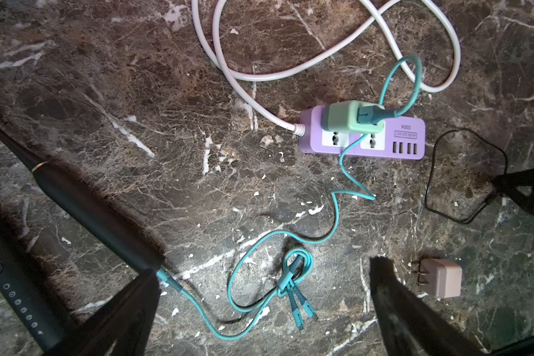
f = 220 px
Where's the slim black electric toothbrush near (93, 210) relative to the claw, left or right? Tell me briefly.
Answer: I'd say left.
Quick sanity check: is the purple power strip near (408, 136) closer than 8.2 inches to the end effector tips? (Y/N)
Answer: N
